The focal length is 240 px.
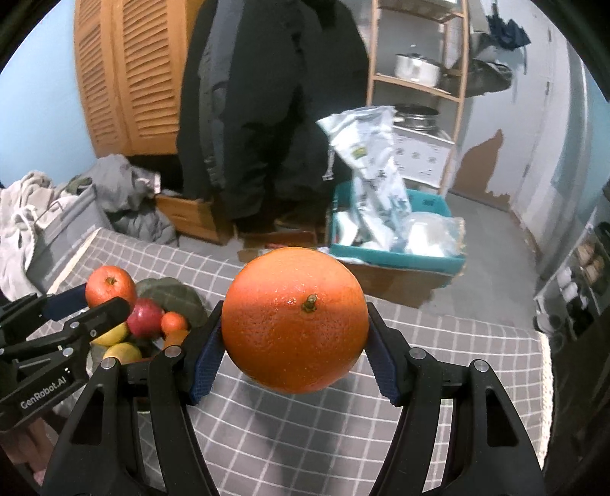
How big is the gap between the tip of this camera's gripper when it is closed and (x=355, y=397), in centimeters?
24.7

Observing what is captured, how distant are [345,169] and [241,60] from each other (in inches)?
15.54

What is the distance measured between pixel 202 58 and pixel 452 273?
0.84 meters

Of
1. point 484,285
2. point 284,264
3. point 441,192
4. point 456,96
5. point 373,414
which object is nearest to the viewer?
point 284,264

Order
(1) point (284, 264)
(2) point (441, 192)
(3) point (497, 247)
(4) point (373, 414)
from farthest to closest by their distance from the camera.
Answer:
(3) point (497, 247) > (2) point (441, 192) > (4) point (373, 414) > (1) point (284, 264)

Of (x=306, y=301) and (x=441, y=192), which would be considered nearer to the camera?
(x=306, y=301)

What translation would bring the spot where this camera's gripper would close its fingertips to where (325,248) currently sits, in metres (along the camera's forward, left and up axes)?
(0.427, -0.071, 0.033)

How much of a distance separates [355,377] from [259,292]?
11.47 inches

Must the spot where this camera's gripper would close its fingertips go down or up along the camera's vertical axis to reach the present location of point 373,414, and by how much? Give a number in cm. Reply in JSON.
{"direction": "down", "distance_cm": 20.0}

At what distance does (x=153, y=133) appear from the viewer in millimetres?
672

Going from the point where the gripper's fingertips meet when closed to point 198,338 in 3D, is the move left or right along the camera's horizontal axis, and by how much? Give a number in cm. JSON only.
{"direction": "left", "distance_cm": 3.9}

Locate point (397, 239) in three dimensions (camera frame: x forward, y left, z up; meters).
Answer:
(0.540, -0.252, 0.018)

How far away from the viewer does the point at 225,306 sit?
3.72 inches

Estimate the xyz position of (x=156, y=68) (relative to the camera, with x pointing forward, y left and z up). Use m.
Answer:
(0.489, 0.442, 0.570)

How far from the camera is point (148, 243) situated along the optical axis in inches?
18.45

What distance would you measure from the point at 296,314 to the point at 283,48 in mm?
568

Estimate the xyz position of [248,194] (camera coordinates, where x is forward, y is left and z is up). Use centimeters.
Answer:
(59.6, 12.1, 13.7)

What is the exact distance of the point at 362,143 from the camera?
464 millimetres

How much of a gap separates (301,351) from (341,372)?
22mm

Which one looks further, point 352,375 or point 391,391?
point 352,375

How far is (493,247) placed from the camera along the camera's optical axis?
1.00 m

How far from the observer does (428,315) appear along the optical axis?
33.8 centimetres

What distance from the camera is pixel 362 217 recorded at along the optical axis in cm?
55.7

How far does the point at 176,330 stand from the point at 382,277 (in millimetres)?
461

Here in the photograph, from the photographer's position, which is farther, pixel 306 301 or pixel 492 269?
pixel 492 269

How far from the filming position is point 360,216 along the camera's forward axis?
567 mm

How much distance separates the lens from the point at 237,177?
0.56 metres
